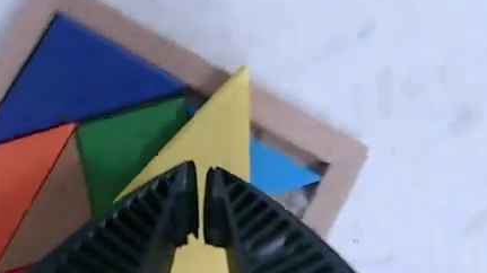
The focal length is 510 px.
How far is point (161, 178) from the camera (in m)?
0.125
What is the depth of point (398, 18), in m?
0.199
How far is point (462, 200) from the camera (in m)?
0.183
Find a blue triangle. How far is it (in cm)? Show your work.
Position in the image: (80, 77)
Edge pixels: (53, 20), (80, 120)
Size in pixels = √((80 − 53)² + (120 − 20)²) = 104 px
True size ≈ 3.7 cm
Depth = focal length × true size ÷ size in pixels = 510 × 3.7 ÷ 104 = 18.1 cm
